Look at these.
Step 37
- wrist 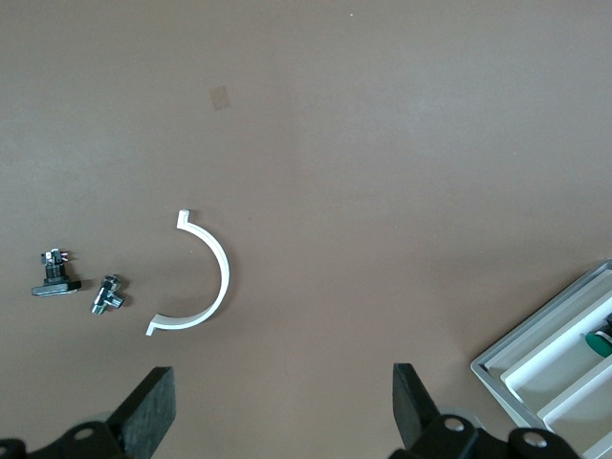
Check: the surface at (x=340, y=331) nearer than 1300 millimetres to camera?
yes

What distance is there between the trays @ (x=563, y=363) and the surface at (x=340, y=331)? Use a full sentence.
Taking depth into account, the trays @ (x=563, y=363) and the surface at (x=340, y=331) are 312 millimetres apart.

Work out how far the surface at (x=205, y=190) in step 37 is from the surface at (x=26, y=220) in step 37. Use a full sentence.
The estimated distance from the surface at (x=26, y=220) in step 37 to the surface at (x=205, y=190) in step 37 is 259 millimetres.

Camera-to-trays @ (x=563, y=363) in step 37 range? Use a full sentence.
The camera is separated from the trays @ (x=563, y=363) in step 37 by 507 millimetres.

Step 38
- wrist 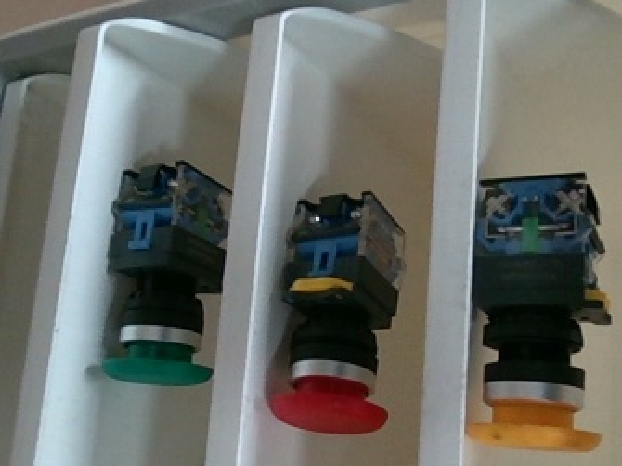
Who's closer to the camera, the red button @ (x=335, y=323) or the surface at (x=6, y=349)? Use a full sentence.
Comparing the red button @ (x=335, y=323) with the surface at (x=6, y=349), the nearer to the camera is the red button @ (x=335, y=323).

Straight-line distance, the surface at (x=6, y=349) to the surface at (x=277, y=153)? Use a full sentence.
The vector from the surface at (x=6, y=349) to the surface at (x=277, y=153) has a length of 136 millimetres.

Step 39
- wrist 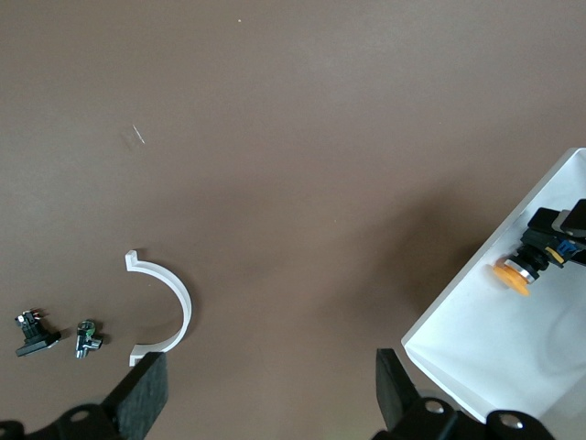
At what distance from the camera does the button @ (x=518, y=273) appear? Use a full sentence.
The depth of the button @ (x=518, y=273) is 324 millimetres.

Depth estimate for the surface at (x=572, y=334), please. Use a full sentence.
The z-distance from the camera to the surface at (x=572, y=334) is 376 millimetres.

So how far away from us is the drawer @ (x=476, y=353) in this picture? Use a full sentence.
Along the camera's viewing axis, the drawer @ (x=476, y=353) is 373 millimetres out.

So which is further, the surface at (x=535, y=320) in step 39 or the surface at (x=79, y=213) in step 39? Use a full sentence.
Of the pair the surface at (x=535, y=320) in step 39 and the surface at (x=79, y=213) in step 39, the one farther out is the surface at (x=79, y=213) in step 39.

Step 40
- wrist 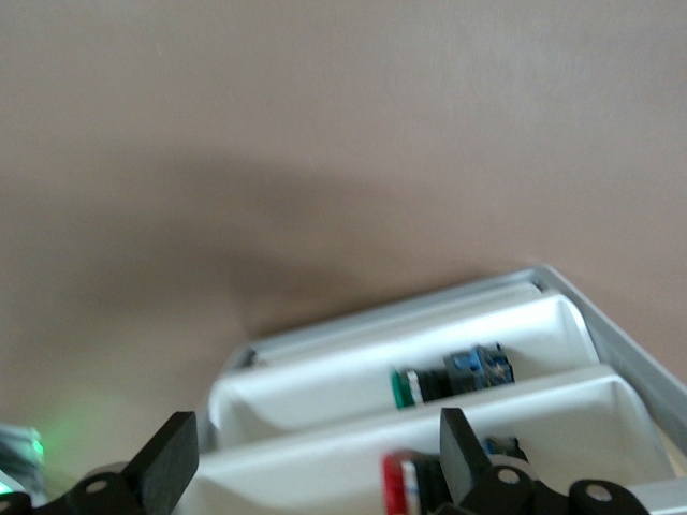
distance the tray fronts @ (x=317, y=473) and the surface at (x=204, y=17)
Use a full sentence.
The surface at (x=204, y=17) lies at a distance from the tray fronts @ (x=317, y=473) of about 323 millimetres.

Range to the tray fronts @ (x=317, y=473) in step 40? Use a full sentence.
Seen from the camera, the tray fronts @ (x=317, y=473) in step 40 lies at a depth of 243 millimetres.

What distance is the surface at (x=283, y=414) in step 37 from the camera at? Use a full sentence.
The camera sees the surface at (x=283, y=414) in step 37 at a depth of 596 millimetres.

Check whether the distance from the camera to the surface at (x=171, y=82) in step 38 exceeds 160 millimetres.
yes

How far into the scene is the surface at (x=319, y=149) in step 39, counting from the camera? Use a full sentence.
The surface at (x=319, y=149) in step 39 lies at roughly 512 millimetres from the camera.

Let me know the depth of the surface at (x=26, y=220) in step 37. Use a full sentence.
In camera coordinates, the surface at (x=26, y=220) in step 37 has a depth of 526 millimetres.

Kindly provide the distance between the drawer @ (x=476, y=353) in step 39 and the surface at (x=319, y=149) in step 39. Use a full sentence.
The segment joining the drawer @ (x=476, y=353) in step 39 and the surface at (x=319, y=149) in step 39 has a length of 322 millimetres.

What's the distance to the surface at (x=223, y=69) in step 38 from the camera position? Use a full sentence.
The surface at (x=223, y=69) in step 38 has a depth from the camera of 279 millimetres.

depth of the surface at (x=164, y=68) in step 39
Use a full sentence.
From where the picture was taken, the surface at (x=164, y=68) in step 39 is about 467 millimetres away.

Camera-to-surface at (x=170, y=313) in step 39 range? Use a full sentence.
The camera sees the surface at (x=170, y=313) in step 39 at a depth of 569 millimetres.

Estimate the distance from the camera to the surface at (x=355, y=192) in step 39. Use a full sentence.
Measured from the camera, the surface at (x=355, y=192) in step 39 is 533 millimetres away.

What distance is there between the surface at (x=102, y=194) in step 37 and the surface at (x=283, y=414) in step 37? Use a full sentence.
The surface at (x=102, y=194) in step 37 and the surface at (x=283, y=414) in step 37 are 437 millimetres apart.

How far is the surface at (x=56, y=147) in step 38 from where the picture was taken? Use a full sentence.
Relative to the camera, the surface at (x=56, y=147) in step 38 sits at a depth of 299 millimetres.

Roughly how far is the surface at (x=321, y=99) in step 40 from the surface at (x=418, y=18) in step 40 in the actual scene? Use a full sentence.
Taking depth into account, the surface at (x=321, y=99) in step 40 and the surface at (x=418, y=18) in step 40 are 88 millimetres apart.

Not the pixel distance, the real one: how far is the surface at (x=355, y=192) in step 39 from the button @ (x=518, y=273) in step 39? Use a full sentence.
Measured point to point, the surface at (x=355, y=192) in step 39 and the button @ (x=518, y=273) in step 39 are 256 millimetres apart.

